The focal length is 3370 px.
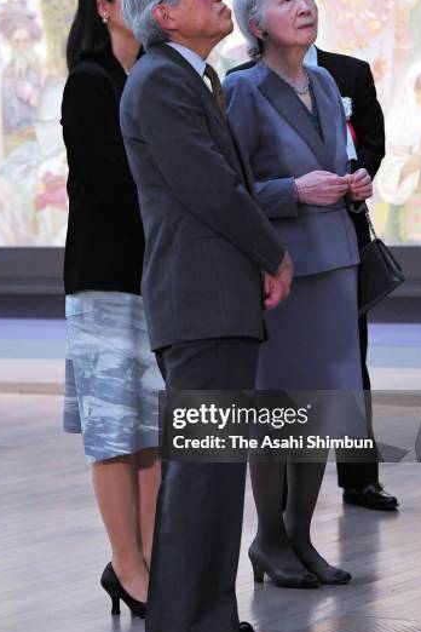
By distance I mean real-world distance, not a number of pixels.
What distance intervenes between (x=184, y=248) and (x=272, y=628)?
59.3 inches

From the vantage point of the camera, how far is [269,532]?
424 inches

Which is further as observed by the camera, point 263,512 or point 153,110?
point 263,512

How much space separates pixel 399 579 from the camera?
10.9m

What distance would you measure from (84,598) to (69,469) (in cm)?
521

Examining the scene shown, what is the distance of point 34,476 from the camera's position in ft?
50.3

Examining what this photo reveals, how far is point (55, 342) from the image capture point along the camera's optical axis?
27.0 meters

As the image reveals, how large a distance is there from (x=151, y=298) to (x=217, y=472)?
491 mm

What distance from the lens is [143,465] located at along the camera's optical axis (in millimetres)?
10002

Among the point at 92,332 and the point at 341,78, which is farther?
the point at 341,78

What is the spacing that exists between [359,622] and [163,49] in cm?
189

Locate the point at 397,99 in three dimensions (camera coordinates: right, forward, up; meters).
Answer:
(1.43, 25.80, 1.65)

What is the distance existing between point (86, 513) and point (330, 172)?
308 cm

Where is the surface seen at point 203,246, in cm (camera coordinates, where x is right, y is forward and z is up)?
(-2, 860, 18)

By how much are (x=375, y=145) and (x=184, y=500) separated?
5196 mm

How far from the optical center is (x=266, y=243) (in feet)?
28.4

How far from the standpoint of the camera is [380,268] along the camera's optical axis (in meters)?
10.7

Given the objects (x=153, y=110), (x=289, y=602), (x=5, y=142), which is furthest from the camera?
(x=5, y=142)

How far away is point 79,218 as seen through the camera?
9726mm

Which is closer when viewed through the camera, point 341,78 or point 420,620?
point 420,620

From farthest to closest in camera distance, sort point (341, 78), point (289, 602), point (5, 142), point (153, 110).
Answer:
point (5, 142) → point (341, 78) → point (289, 602) → point (153, 110)

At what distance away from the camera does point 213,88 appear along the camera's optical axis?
358 inches

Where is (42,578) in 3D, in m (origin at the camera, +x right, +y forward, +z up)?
(-0.55, 11.12, -0.86)
